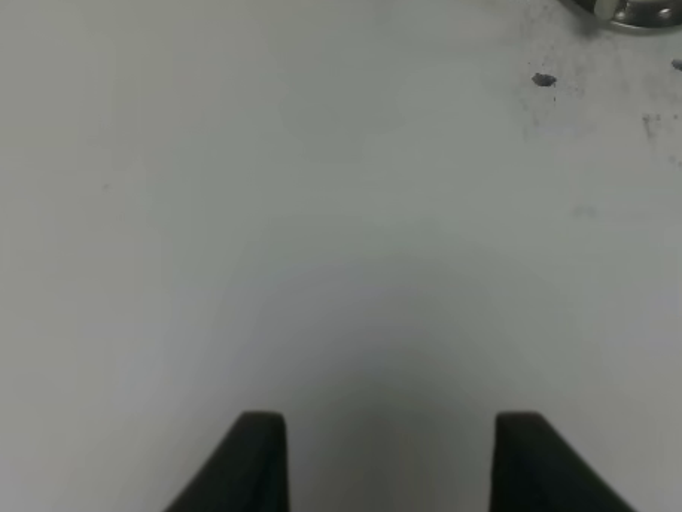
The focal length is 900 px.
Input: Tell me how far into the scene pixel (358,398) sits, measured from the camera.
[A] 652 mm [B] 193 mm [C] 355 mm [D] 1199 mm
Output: [C] 355 mm
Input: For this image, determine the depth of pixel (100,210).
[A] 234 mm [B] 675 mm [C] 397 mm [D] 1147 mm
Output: [C] 397 mm
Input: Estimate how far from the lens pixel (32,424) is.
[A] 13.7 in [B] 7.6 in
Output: [A] 13.7 in
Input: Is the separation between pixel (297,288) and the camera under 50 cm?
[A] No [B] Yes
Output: [B] Yes
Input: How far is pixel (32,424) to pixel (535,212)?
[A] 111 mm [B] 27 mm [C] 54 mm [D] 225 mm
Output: [D] 225 mm
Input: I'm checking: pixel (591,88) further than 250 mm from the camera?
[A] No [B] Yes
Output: [B] Yes
